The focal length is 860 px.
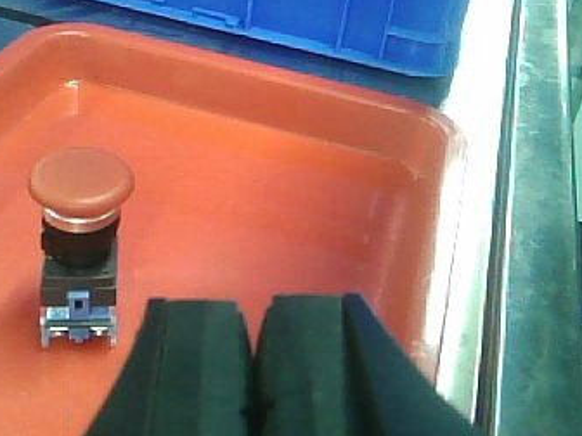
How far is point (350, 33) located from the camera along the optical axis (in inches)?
21.70

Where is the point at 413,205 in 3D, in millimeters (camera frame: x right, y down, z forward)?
(61, -7, 437)

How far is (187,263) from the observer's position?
38.6cm

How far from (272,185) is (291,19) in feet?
0.53

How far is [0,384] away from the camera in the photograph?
0.32 metres

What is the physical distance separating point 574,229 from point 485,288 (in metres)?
0.06

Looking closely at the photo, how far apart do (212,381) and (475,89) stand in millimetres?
479

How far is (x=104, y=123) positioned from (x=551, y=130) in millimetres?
250

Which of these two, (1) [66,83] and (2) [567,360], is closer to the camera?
(2) [567,360]

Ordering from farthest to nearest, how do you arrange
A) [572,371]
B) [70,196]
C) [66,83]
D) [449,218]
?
[66,83]
[449,218]
[572,371]
[70,196]

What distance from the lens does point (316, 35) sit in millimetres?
560

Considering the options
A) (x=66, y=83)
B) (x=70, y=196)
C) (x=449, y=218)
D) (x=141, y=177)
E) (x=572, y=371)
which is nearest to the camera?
(x=70, y=196)

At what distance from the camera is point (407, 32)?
53.9 cm

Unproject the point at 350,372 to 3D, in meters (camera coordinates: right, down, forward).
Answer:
(0.007, 0.018, 0.104)

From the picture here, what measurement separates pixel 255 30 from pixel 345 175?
15.6 cm

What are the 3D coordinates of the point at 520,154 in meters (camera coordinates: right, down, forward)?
(0.122, -0.034, 0.462)

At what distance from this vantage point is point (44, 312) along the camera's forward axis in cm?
32.0

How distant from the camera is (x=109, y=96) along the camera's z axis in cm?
49.3

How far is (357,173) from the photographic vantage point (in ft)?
1.52

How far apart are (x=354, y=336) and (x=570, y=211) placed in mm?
340

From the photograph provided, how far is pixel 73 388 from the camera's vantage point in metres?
0.32

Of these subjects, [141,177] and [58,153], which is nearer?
[58,153]

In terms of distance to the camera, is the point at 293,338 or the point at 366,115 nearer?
the point at 293,338
